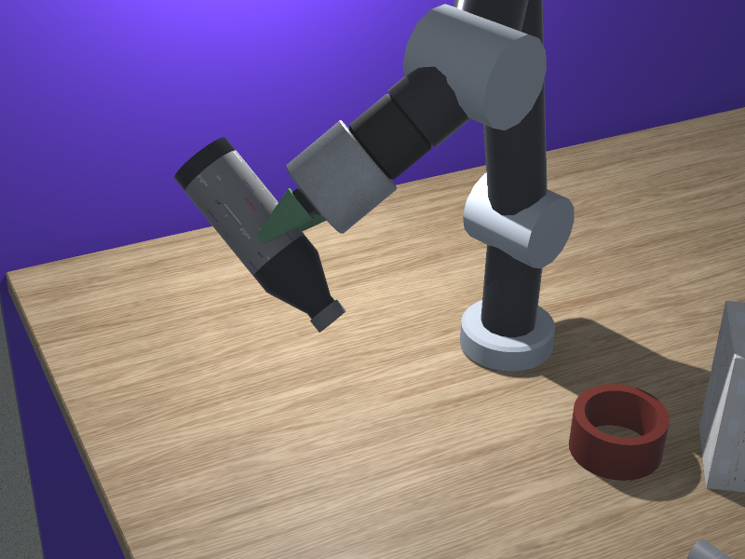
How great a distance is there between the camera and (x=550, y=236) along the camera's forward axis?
139.8cm

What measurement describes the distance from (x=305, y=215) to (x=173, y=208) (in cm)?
65.1

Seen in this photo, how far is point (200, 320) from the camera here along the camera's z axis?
154.8cm

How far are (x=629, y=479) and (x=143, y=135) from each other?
0.726 meters

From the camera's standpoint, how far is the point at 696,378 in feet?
4.836

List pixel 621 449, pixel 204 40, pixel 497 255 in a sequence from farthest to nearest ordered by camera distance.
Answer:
pixel 204 40, pixel 497 255, pixel 621 449

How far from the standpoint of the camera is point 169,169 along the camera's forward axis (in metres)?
1.651

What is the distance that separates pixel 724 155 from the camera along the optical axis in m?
1.923

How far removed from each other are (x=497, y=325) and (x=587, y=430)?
0.196 meters

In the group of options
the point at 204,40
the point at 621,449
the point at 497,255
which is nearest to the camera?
the point at 621,449

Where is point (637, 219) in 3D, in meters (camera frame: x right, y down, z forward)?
(0.361, -0.082, 1.764)

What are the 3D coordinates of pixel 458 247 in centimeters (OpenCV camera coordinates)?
(11.3, -4.2, 169.5)

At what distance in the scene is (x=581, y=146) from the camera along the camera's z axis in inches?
76.21

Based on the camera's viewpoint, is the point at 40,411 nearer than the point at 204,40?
No

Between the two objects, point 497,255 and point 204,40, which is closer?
point 497,255

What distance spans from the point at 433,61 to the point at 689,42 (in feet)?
3.180

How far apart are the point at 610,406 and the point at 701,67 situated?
78.3 centimetres

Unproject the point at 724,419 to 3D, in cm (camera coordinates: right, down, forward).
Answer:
(34.6, 13.8, 127.1)

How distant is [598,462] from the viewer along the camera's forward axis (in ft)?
4.353

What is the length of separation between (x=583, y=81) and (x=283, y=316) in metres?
0.622

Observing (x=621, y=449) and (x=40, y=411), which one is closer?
(x=621, y=449)

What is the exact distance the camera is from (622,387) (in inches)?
54.38

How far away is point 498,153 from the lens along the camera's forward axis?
1.332 metres
